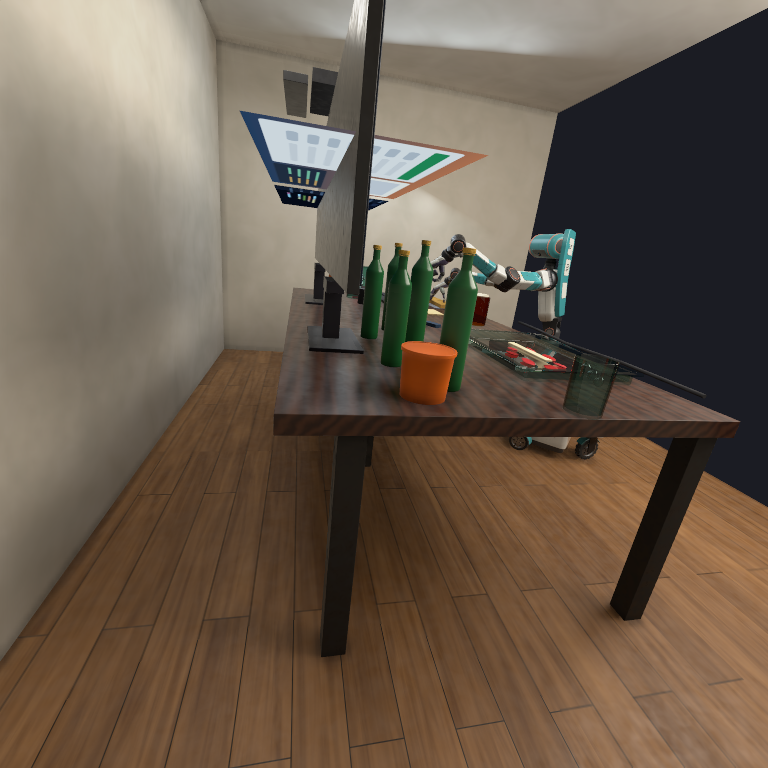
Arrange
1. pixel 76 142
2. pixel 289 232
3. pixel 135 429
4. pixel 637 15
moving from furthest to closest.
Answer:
pixel 289 232
pixel 637 15
pixel 135 429
pixel 76 142

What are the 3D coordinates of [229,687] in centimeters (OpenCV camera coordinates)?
(-38.9, 76.5, 98.0)

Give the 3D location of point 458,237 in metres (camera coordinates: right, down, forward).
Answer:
(0.340, -0.670, 1.778)

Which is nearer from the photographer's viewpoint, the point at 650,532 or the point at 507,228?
the point at 650,532

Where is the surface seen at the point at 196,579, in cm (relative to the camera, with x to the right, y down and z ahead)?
(-61.4, 64.0, 127.3)

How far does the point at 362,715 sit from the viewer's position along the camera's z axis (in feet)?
3.127

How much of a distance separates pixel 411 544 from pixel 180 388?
69.30 inches

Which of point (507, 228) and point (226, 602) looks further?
point (507, 228)

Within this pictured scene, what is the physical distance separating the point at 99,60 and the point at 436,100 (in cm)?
295.3

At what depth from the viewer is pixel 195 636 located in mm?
1094

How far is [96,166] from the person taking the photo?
1.354 metres

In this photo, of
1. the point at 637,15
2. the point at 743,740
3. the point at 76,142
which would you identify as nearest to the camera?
the point at 743,740

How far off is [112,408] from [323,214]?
1263 millimetres

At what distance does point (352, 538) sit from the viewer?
95.9 cm

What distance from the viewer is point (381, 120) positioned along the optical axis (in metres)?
3.457

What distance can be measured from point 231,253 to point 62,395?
2707 mm

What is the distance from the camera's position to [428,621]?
121.8 cm

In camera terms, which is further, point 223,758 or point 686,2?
point 686,2

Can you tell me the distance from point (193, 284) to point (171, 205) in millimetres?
604

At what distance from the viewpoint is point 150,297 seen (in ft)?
6.203

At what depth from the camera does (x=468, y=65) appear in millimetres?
3012

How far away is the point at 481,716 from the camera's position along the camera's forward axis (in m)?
0.979

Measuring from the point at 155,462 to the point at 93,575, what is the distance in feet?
2.280
